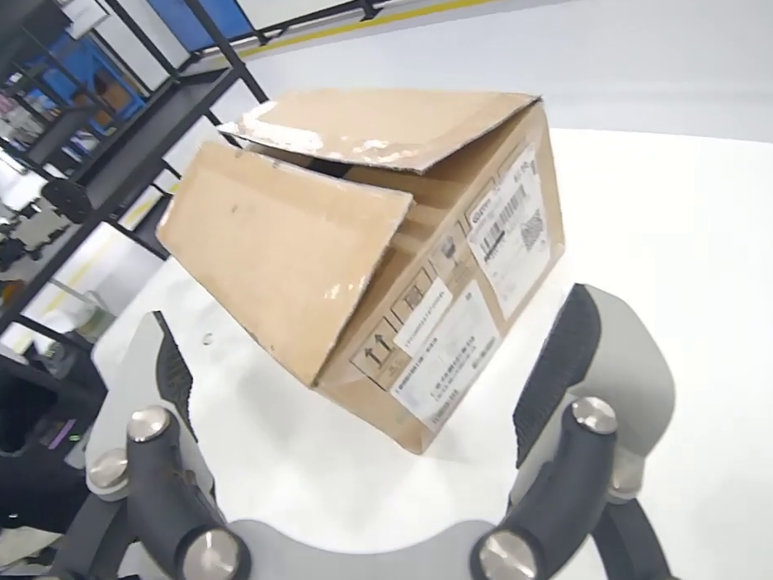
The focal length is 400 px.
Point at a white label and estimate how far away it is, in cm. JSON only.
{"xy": [462, 343], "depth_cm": 30.4}
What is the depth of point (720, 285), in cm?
29.5
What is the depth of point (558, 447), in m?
0.07
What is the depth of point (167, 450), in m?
0.07
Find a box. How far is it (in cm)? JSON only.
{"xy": [378, 237], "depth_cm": 22.1}
